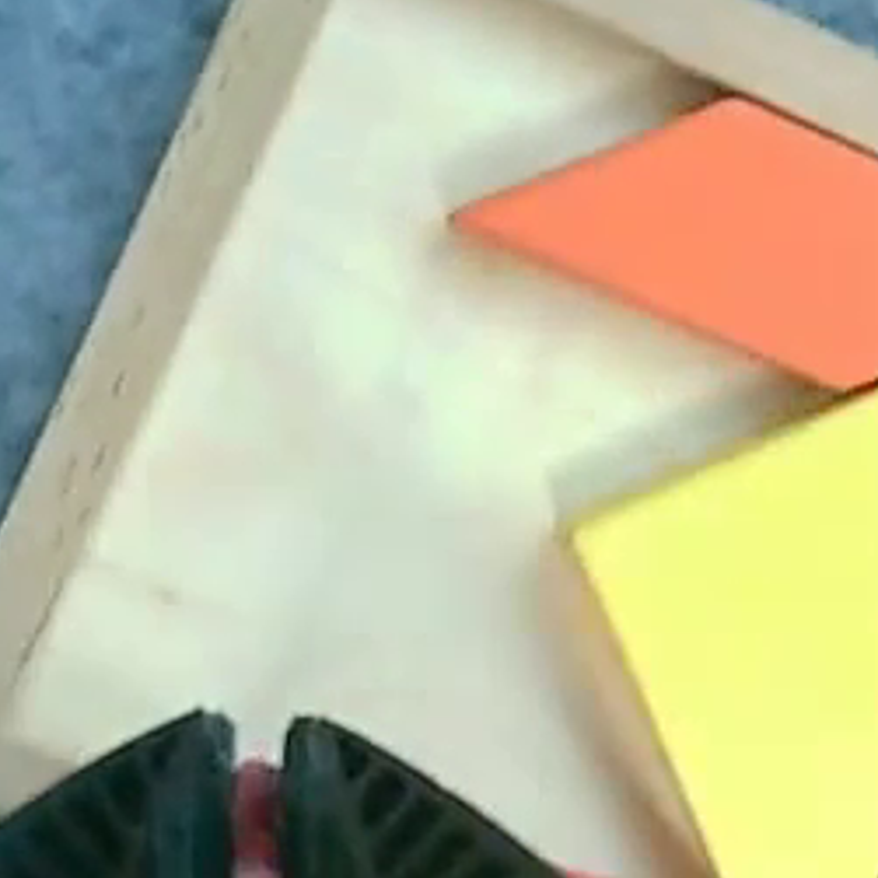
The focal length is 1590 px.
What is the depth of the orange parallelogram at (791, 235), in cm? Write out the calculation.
Physical size ≈ 2.7 cm
Edges: (742, 349), (835, 137)
Size in the image = √((835 - 742)² + (349 - 137)²) = 232 px
Depth = focal length · physical size / size in the image = 1590 · 2.7 / 232 = 18.5 cm
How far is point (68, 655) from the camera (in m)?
0.193
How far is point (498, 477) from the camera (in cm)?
19.3
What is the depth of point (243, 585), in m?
0.193
